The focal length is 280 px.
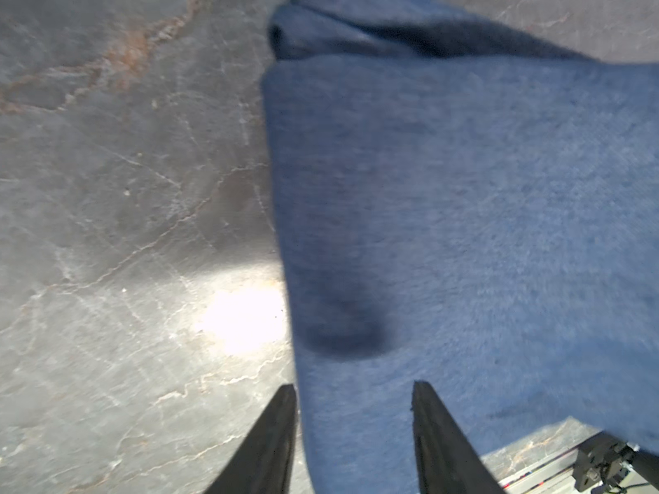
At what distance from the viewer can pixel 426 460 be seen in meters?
0.080

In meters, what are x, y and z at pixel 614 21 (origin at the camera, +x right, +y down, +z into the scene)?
(0.170, -0.126, 0.152)

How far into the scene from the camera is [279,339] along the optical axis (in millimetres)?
155

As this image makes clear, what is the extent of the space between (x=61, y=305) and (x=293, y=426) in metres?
0.110

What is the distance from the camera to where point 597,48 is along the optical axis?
0.153 meters

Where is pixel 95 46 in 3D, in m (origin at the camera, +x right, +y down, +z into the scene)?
(-0.082, -0.066, 0.103)

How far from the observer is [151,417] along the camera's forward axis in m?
0.150

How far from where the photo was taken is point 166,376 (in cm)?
14.5

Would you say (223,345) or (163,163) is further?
(223,345)

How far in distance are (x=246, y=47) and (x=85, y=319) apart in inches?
5.02

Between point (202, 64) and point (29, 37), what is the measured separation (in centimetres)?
5.1

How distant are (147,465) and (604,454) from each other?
0.462 metres

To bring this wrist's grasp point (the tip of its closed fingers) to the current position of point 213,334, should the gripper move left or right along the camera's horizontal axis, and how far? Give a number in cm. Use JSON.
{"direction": "left", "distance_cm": 6.4}

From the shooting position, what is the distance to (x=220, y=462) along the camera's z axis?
16.9cm

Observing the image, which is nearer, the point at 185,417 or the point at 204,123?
the point at 204,123

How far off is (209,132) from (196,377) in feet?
0.372

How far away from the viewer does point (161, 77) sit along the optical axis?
109 mm

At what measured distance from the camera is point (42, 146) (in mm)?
107

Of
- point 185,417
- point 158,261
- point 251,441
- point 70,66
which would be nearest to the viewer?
point 251,441

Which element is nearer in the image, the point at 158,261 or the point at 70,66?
the point at 70,66

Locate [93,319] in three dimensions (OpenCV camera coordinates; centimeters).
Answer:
(-10.2, 3.0, 12.9)

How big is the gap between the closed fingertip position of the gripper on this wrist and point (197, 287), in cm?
8.6

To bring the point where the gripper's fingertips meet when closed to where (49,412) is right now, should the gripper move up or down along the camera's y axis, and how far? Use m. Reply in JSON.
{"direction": "down", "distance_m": 0.020}

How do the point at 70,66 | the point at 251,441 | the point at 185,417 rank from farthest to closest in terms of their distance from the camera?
the point at 185,417
the point at 70,66
the point at 251,441

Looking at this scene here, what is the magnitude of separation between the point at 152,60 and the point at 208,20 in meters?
0.025

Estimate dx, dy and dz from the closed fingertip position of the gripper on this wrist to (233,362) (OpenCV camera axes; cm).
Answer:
(-5.6, 0.8, 5.8)

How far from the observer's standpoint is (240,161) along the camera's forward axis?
0.409 ft
